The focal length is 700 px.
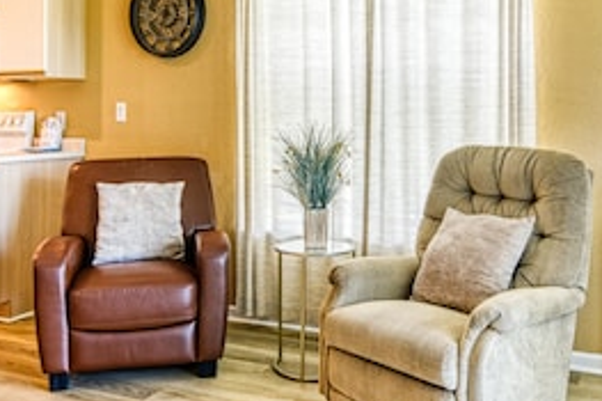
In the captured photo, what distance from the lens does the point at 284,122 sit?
12.1 ft

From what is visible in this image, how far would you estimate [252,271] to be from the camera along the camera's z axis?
3875mm

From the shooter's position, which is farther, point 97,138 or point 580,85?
point 97,138

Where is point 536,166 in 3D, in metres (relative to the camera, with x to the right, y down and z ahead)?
(0.94, -0.14, 2.72)

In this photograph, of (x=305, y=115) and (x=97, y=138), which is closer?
(x=305, y=115)

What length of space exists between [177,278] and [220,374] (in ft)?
1.62

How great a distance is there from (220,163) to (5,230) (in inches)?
50.2

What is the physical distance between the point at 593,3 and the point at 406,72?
2.99 ft

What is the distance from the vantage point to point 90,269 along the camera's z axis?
335 centimetres

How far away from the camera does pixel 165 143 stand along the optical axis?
4.13 m

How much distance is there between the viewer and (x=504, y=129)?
3145mm

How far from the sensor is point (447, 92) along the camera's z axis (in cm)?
326

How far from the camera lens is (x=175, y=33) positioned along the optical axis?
397 cm

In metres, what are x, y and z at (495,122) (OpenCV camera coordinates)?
(0.91, -0.37, 3.17)

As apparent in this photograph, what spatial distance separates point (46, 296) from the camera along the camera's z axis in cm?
309

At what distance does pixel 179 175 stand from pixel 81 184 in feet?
1.58

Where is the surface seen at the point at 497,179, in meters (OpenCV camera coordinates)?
(0.82, -0.09, 2.85)

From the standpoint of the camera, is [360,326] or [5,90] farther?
[5,90]

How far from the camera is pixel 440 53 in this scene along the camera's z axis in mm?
3247

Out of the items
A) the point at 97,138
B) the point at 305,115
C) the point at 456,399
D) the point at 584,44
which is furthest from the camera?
the point at 97,138

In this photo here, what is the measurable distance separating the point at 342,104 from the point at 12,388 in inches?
77.3

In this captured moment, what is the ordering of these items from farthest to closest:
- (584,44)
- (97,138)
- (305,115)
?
(97,138)
(305,115)
(584,44)

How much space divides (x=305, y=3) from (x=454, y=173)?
1.23m
